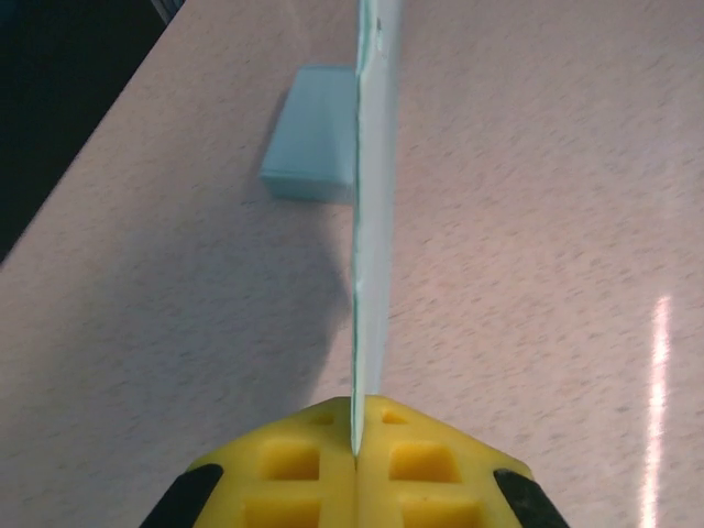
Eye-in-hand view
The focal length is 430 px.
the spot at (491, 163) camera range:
43.7 centimetres
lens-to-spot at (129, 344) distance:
41.6 centimetres
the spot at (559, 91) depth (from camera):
46.1 centimetres
